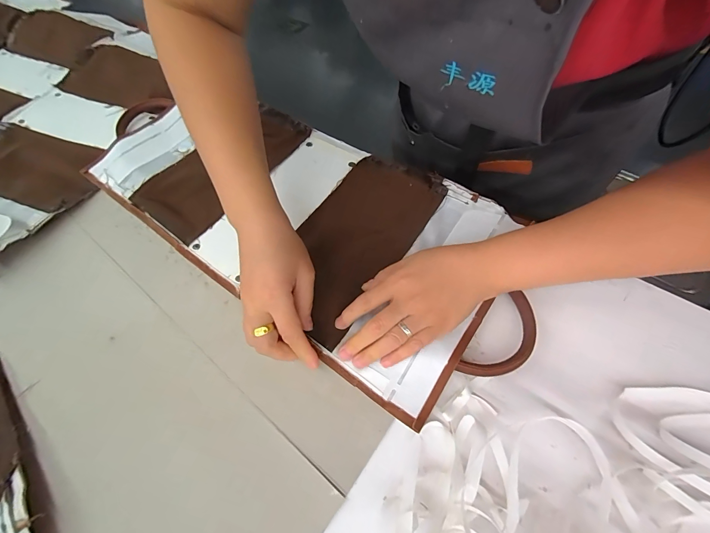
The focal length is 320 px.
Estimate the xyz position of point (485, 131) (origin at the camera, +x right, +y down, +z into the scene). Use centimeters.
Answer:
(14.2, -14.6, 35.0)

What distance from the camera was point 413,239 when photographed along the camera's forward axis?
34.3cm

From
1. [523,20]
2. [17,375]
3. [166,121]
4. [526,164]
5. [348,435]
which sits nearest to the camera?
[523,20]

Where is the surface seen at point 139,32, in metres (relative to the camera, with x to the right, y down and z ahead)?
(-0.421, -0.457, 0.631)

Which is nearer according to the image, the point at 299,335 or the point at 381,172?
the point at 299,335

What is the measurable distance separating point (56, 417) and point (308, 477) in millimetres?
228

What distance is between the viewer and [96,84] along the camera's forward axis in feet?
1.784

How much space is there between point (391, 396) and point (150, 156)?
0.443 m

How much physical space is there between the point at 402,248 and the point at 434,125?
0.174 meters

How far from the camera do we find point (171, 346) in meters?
0.318

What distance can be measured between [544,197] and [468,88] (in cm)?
25.4

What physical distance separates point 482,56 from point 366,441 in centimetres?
28.3

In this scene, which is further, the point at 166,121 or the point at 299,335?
the point at 166,121

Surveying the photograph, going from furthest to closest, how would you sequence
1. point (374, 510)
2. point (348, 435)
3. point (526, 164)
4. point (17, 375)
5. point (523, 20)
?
point (526, 164), point (17, 375), point (348, 435), point (374, 510), point (523, 20)

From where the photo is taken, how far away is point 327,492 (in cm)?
24.5

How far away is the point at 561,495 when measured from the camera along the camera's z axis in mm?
237

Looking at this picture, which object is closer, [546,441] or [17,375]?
[546,441]

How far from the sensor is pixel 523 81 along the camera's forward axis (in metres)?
0.186

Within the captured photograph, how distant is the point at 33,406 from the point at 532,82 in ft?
1.508

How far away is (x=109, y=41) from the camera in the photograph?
0.604 meters

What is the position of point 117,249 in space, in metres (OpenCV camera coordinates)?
(-0.281, -0.020, 0.381)

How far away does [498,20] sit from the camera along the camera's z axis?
166mm

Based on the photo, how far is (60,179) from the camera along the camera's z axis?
1.440 feet
